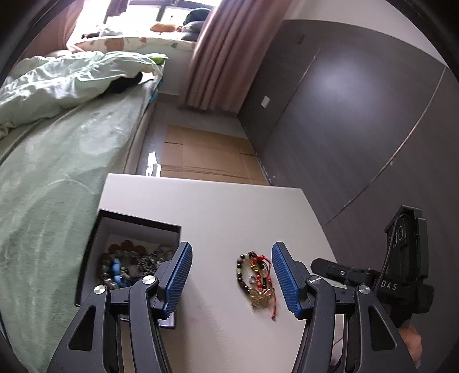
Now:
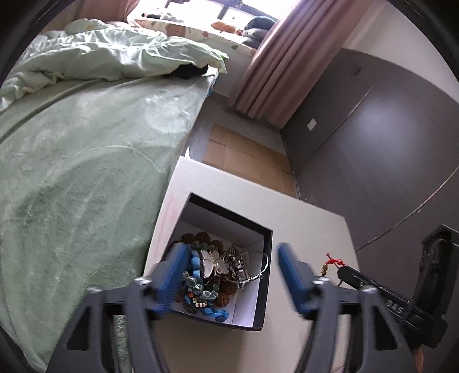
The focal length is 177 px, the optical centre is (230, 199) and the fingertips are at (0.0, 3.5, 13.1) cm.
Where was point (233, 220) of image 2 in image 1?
[143, 224]
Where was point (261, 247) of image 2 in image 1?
[177, 244]
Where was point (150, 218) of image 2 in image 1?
[88, 237]
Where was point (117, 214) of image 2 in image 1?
[63, 241]
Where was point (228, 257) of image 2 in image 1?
[148, 260]
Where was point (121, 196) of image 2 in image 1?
[64, 224]
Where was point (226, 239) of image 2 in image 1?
[152, 242]
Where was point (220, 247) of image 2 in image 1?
[141, 251]
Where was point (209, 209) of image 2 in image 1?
[120, 219]
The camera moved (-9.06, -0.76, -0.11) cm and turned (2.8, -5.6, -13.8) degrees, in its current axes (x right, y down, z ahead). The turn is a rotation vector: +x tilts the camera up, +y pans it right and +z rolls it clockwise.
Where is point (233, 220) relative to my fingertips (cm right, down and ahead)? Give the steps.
In image 1: (143, 224)
Lens distortion: too large to triangulate
Depth ≈ 19.4 cm
Right of the camera = (x − centre x) × depth ÷ focal length = (233 − 230) × 19.4 ÷ 177 = 0.3 cm
Down from the camera = (y − centre y) × depth ÷ focal length = (220 − 199) × 19.4 ÷ 177 = 2.3 cm
From the fingertips = (right, down, depth) − fingertips = (0.3, 2.3, 19.4) − (0.0, 3.5, 13.1) = (0.3, -1.2, 6.3) cm
If I closed now, would that point be between the fingertips? no
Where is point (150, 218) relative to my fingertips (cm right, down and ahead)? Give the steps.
In image 1: (88, 237)
Lens distortion: too large to triangulate
Depth ≈ 20.7 cm
Right of the camera ≈ -10.1 cm
Down from the camera ≈ 2.4 cm
From the fingertips = (right, down, depth) − fingertips = (-10.1, 2.4, 20.7) − (0.0, 3.5, 13.1) = (-10.1, -1.1, 7.6) cm
If I closed now, would that point be between the fingertips? no
